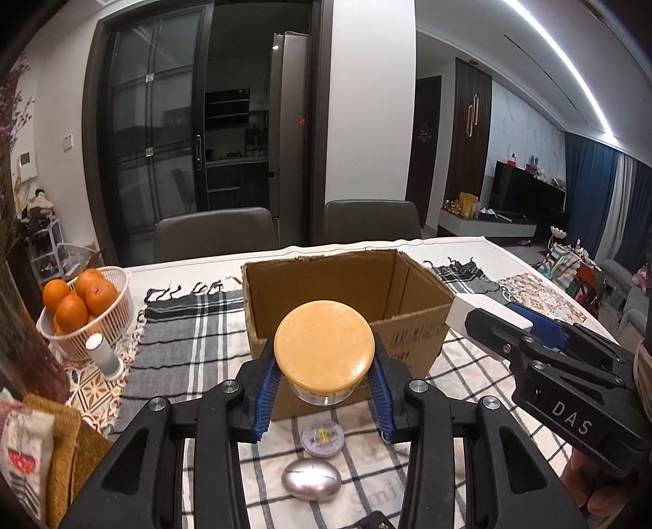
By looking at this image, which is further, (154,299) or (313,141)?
(313,141)

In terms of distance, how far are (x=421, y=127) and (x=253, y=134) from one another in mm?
2330

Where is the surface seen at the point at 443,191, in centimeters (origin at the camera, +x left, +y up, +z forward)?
(-144.5, 103.1, 264.7)

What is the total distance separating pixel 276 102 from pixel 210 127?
2162 millimetres

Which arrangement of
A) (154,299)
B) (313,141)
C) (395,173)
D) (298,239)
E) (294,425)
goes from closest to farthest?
1. (294,425)
2. (154,299)
3. (313,141)
4. (395,173)
5. (298,239)

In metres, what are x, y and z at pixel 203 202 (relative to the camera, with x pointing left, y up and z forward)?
(0.750, 0.461, 1.391)

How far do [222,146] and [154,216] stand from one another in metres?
2.219

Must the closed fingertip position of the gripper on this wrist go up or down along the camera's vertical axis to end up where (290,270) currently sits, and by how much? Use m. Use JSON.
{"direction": "up", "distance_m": 0.043}

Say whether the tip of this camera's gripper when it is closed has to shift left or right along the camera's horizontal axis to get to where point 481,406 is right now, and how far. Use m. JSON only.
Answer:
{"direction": "right", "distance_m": 0.051}

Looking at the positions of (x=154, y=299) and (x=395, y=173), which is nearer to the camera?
(x=154, y=299)

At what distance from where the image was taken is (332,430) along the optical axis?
9.97 inches

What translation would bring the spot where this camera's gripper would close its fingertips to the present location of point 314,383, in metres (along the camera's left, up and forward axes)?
(0.003, -0.004, -0.046)

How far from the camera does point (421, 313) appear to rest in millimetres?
235

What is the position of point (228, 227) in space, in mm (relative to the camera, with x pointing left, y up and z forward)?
(269, 139, 670)

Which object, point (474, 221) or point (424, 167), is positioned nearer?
point (474, 221)

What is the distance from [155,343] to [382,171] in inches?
61.66

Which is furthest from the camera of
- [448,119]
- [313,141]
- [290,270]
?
[448,119]

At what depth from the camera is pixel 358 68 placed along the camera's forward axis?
1.108m

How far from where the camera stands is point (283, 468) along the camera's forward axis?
0.726 feet

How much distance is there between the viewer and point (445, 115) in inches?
89.10

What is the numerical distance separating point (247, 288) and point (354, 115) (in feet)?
4.684

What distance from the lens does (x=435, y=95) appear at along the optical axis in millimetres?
2291

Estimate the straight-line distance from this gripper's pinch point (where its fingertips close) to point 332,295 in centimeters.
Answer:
24.3

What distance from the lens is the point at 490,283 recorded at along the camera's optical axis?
0.581m

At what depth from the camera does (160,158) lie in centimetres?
116.6

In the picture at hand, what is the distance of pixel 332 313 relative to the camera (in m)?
0.102

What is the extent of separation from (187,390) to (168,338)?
0.127 meters
